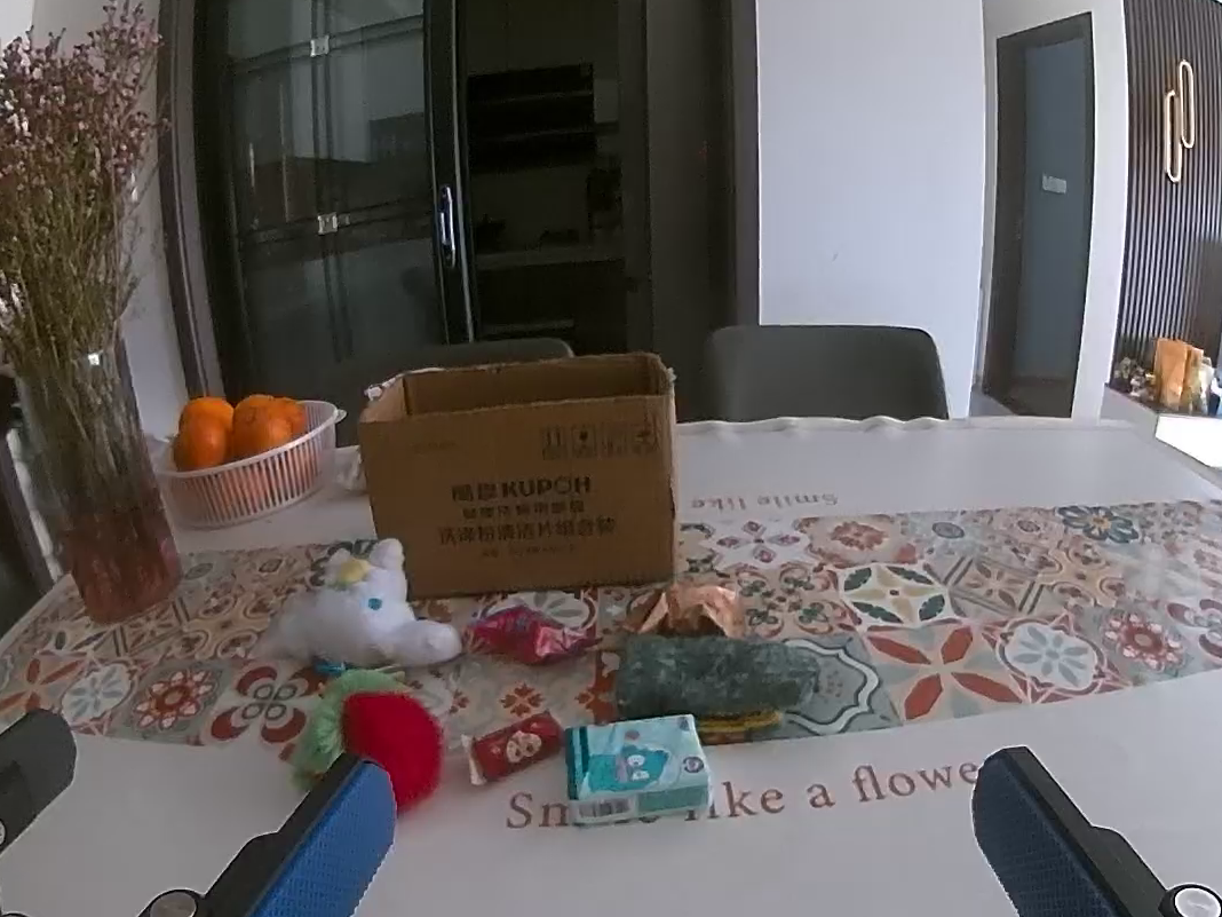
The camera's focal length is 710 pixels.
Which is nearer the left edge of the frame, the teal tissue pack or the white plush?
the white plush
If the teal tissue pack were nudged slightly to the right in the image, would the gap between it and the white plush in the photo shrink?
no
